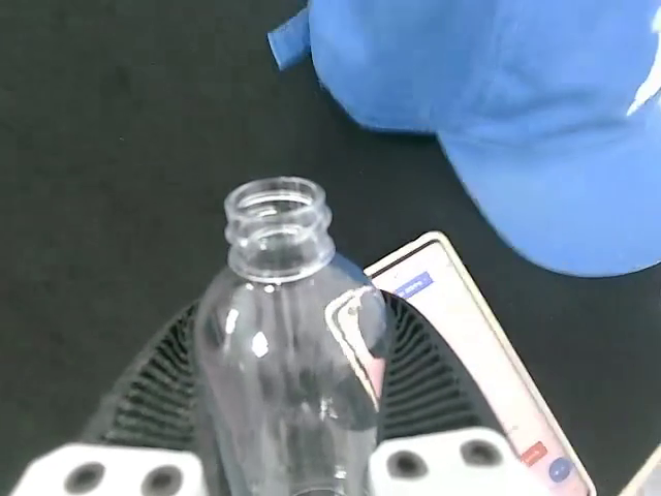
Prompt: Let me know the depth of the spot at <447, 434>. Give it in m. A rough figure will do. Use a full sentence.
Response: The camera's distance to the spot at <447, 434> comes out to 0.08 m.

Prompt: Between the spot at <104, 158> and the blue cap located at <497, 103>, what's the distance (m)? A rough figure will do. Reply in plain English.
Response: Straight-line distance, the spot at <104, 158> to the blue cap located at <497, 103>: 0.20 m.

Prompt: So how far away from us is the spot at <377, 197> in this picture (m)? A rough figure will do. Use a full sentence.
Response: In camera coordinates, the spot at <377, 197> has a depth of 0.25 m.

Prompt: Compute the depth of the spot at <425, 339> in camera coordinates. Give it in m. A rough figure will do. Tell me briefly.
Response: The spot at <425, 339> is at a depth of 0.11 m.

